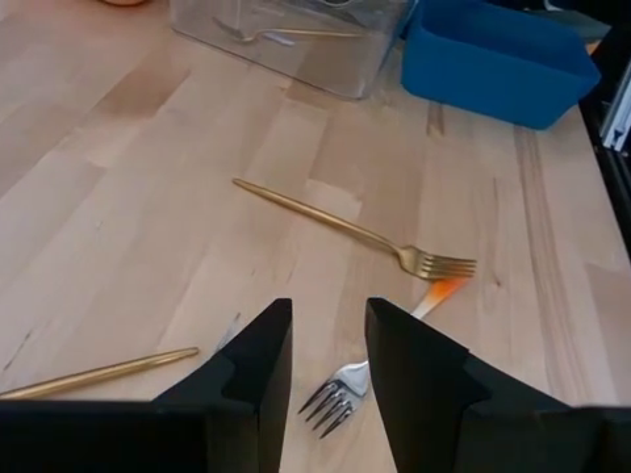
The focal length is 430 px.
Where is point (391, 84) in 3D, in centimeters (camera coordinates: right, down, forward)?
(8.1, -16.4, 46.5)

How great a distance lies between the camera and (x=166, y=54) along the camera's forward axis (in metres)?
0.410

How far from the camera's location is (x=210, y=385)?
6.1cm

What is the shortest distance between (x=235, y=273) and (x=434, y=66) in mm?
299

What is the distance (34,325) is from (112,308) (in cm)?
4.1

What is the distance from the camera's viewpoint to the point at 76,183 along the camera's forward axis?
0.947 feet

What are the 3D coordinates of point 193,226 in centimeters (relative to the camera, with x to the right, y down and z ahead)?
(-8.4, -0.7, 29.0)

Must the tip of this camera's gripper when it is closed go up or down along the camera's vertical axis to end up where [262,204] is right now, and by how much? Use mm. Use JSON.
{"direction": "up", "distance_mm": 44}

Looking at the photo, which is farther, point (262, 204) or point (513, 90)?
point (513, 90)

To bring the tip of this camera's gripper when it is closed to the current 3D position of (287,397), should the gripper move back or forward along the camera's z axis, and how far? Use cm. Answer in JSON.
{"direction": "back", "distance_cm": 2.0}

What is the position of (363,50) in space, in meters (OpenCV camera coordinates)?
(0.047, -0.186, 0.430)

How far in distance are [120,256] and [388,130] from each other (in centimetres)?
26.8

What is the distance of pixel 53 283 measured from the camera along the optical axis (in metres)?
0.240

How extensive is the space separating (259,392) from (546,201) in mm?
404

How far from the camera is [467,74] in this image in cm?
42.9

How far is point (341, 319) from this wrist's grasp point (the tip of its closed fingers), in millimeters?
166

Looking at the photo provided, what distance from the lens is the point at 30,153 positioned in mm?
295

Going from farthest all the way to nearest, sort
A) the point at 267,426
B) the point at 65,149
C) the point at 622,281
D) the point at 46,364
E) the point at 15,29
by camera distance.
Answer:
the point at 15,29, the point at 622,281, the point at 65,149, the point at 46,364, the point at 267,426

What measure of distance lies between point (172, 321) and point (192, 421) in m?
0.225

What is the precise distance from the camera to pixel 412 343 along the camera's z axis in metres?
0.080

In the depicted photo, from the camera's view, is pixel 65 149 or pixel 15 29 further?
pixel 15 29

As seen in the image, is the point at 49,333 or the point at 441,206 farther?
the point at 441,206

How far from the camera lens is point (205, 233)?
0.945 ft

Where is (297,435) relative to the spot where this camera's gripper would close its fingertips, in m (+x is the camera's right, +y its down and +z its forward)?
(-0.012, 0.084, 0.112)

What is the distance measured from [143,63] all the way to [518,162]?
1.223 feet

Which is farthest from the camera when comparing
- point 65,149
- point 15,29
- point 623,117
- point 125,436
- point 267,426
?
point 623,117

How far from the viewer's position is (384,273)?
0.302 meters
